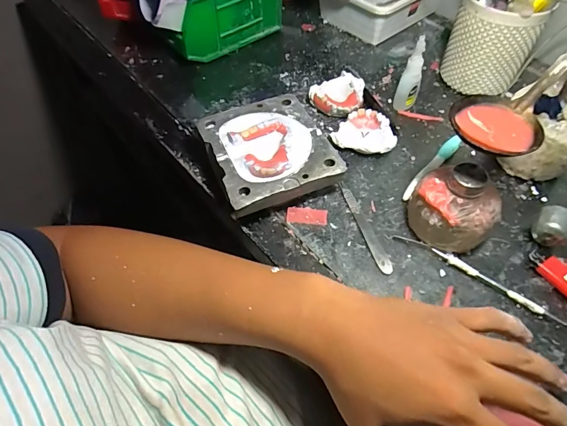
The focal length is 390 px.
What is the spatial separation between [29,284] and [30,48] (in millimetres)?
743

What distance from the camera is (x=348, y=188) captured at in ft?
1.327

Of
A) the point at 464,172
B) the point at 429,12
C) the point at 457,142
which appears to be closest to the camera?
the point at 464,172

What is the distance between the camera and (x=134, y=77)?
1.682ft

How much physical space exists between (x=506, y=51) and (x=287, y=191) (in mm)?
303

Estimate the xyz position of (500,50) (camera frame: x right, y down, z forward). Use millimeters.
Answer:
(243, -182, 434)

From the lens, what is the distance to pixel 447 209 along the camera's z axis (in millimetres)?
326

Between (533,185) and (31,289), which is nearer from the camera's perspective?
(31,289)

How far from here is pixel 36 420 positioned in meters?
0.189

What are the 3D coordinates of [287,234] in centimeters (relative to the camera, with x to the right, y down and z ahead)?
(0.4, 2.1, 37.6)

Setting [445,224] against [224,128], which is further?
[224,128]

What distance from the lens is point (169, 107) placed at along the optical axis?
1.574ft

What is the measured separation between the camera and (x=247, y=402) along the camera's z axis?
0.293m

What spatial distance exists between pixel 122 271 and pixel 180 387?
9.7 centimetres

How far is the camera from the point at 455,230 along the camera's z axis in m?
0.331

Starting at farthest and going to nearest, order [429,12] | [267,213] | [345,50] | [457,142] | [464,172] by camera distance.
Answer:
[429,12] → [345,50] → [457,142] → [267,213] → [464,172]

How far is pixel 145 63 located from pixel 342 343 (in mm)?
466

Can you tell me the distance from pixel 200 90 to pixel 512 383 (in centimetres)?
44.7

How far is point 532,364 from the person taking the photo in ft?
0.822

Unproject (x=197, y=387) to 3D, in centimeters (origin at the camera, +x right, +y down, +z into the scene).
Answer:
(-6.3, 12.7, 28.4)

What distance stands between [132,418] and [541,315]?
321 mm

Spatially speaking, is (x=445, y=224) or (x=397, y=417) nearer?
(x=397, y=417)

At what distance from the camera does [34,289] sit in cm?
27.5
